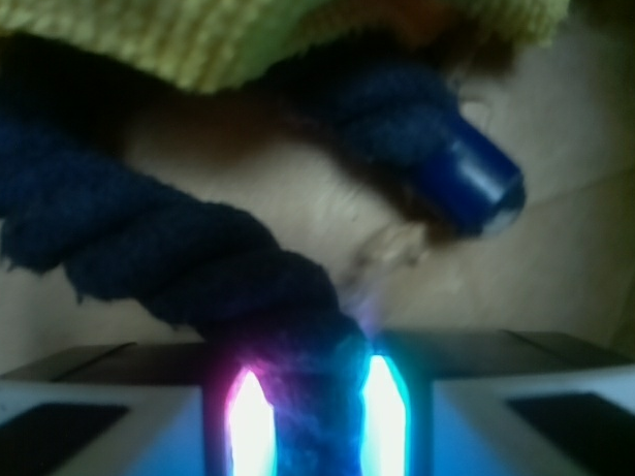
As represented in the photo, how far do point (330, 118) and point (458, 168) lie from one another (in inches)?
0.82

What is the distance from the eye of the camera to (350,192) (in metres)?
0.06

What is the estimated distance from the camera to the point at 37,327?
0.06 m

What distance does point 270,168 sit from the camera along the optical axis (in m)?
0.06

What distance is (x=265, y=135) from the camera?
0.201 feet

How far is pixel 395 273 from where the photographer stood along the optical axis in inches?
2.48

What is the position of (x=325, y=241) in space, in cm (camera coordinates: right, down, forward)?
(0.2, 0.1, 6.3)

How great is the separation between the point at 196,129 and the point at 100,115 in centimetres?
1.7

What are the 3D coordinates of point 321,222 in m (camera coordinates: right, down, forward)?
(0.001, -0.003, 0.063)

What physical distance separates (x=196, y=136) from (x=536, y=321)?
2.81 inches

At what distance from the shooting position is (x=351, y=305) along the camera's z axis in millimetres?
64

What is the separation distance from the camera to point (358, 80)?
0.05 metres

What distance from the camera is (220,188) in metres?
0.06

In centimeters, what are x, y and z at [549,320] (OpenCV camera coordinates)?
(4.4, 1.5, 6.3)

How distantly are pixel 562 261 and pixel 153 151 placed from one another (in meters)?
0.08

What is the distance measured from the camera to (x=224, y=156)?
0.06 meters

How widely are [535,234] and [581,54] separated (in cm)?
3.5

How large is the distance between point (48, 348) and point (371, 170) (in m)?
0.07
